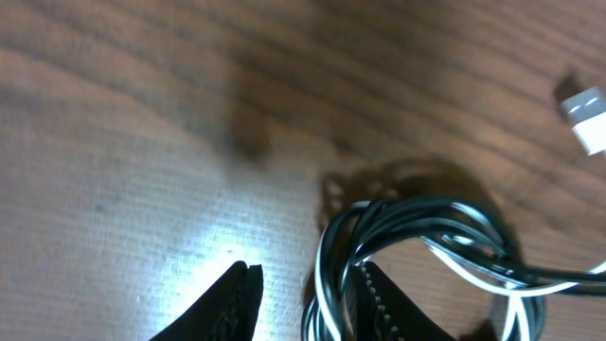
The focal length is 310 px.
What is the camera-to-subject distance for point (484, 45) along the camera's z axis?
13.3cm

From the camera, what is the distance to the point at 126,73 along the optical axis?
0.381 ft

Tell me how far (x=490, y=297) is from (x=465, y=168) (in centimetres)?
7.7

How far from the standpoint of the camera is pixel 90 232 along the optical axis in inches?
5.03

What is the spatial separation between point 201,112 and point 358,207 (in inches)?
3.05

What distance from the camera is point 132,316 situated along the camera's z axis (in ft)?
0.456

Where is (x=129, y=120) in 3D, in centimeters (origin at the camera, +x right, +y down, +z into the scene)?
(-6.9, -2.0, 12.0)

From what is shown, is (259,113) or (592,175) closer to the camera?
(259,113)

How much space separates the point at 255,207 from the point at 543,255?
155 mm

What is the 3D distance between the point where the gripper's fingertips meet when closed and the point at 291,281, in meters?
0.054

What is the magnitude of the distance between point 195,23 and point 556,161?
17.8 cm

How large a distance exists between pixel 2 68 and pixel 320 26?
118 mm

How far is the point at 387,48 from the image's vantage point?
0.128 m

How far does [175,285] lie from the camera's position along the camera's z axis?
138mm

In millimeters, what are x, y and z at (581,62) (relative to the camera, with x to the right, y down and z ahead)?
(128, -50, 141)

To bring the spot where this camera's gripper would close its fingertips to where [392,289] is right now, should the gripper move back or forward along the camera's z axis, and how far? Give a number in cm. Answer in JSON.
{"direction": "back", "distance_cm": 2.0}

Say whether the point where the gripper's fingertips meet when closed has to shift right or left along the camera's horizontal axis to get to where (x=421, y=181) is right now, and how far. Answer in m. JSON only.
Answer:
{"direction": "right", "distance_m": 0.055}

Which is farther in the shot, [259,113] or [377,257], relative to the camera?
[377,257]

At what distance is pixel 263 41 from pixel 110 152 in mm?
75

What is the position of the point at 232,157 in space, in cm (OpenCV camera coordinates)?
(-3.0, -0.6, 12.9)

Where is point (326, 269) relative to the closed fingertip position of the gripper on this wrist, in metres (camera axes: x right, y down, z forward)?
(0.009, 0.006, 0.030)

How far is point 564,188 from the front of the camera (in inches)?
6.11

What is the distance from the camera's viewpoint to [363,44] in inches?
4.96

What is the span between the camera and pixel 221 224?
0.135 meters

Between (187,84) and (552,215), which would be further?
(552,215)
